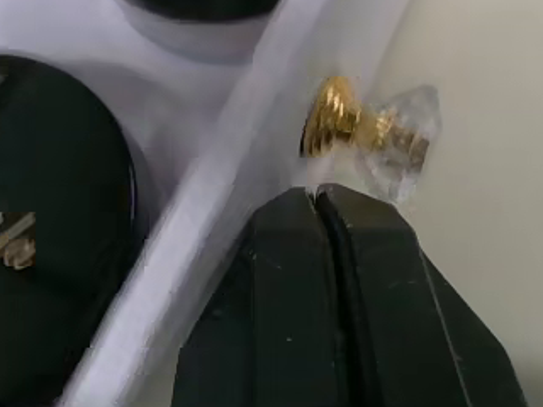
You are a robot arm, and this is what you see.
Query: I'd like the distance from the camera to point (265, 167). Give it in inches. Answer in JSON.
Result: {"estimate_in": 3.1}
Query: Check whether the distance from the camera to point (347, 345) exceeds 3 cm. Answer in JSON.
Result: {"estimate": true}
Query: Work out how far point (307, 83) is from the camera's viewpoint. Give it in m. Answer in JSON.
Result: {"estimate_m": 0.082}
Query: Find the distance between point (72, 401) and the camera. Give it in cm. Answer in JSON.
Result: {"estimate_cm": 6.8}
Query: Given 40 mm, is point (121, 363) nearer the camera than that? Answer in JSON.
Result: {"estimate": false}
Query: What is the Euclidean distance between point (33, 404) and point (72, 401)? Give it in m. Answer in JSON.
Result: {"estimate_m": 0.024}
